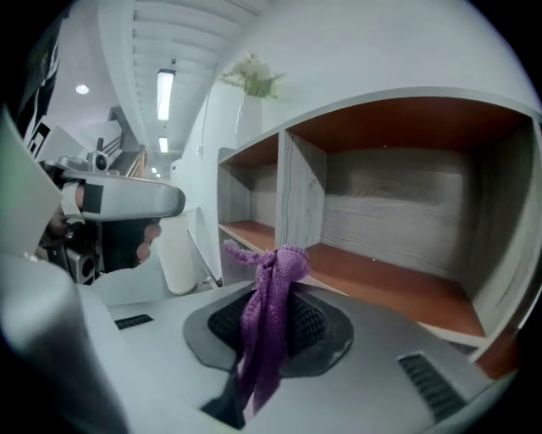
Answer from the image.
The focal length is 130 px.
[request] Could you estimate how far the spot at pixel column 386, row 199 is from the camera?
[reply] Approximately 181 millimetres.
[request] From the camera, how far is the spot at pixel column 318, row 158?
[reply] Approximately 232 millimetres.
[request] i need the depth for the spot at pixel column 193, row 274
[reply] Approximately 1012 millimetres.
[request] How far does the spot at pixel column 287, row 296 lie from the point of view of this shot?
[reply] Approximately 79 millimetres.
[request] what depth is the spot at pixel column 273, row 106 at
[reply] Approximately 360 millimetres.
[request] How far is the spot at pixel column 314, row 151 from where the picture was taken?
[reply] Approximately 221 millimetres.
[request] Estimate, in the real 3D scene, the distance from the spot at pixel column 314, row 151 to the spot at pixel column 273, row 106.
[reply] Approximately 303 millimetres.
